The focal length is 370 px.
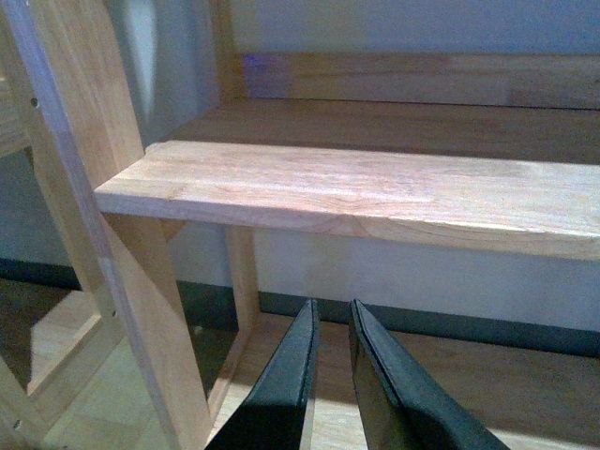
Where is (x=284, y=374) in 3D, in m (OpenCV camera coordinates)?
(-0.003, 0.028, 0.071)

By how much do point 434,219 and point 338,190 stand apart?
6.6 centimetres

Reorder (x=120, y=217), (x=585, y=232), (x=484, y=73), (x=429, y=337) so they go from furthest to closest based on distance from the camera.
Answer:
(x=429, y=337), (x=484, y=73), (x=120, y=217), (x=585, y=232)

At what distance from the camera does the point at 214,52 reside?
18.28 inches

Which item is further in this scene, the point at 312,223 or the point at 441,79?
the point at 441,79

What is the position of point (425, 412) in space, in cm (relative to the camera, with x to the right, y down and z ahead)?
(2.1, 3.1, 6.3)

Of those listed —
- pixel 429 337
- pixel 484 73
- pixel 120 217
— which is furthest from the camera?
pixel 429 337

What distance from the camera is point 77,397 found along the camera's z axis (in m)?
0.669

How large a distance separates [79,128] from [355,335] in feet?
0.794

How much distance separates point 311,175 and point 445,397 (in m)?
0.221

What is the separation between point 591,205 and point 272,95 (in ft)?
1.272

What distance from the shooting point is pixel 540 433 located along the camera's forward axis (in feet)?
1.718

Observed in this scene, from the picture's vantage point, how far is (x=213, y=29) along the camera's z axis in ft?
1.494

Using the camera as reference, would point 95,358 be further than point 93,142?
Yes

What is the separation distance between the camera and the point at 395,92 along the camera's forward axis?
0.461m

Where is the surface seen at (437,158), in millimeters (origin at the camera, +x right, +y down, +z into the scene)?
(112, -57, 303)

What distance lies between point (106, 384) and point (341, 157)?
25.50 inches

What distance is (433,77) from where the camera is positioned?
1.457 feet

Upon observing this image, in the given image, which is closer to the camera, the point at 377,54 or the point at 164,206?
the point at 164,206

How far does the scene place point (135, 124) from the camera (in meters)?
0.294

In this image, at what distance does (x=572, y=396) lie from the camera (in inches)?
22.33

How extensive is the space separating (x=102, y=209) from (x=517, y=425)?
60.6 centimetres

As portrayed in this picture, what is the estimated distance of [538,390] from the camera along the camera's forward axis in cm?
57.6
